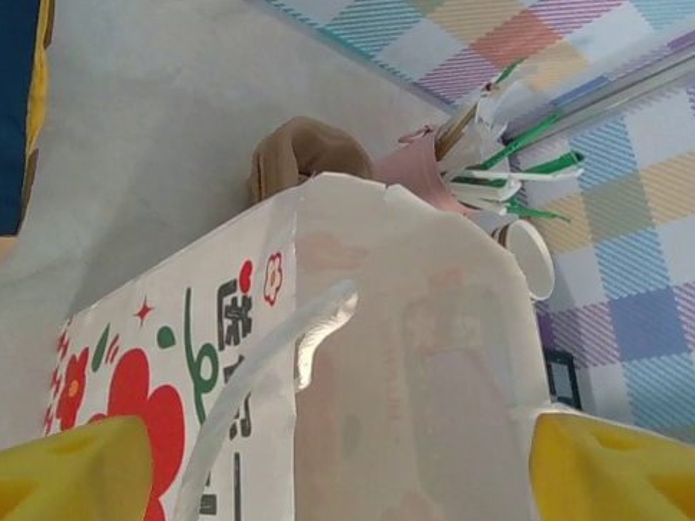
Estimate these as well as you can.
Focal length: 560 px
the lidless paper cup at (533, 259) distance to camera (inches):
24.1
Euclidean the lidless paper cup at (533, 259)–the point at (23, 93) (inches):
19.6
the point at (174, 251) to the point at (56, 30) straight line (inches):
7.5
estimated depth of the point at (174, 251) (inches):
17.2
